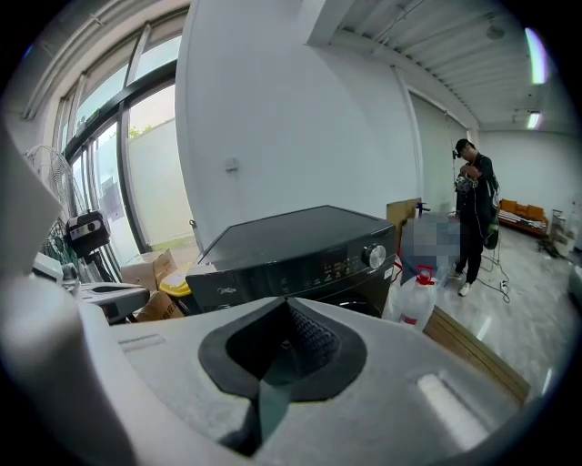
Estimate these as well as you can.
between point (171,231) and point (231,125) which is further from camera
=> point (171,231)
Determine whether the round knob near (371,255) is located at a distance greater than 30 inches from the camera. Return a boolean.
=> false
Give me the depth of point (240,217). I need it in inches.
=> 38.3 inches
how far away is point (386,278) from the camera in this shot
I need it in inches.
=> 14.6 inches
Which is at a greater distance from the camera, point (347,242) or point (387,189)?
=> point (387,189)
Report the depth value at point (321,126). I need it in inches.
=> 34.8 inches
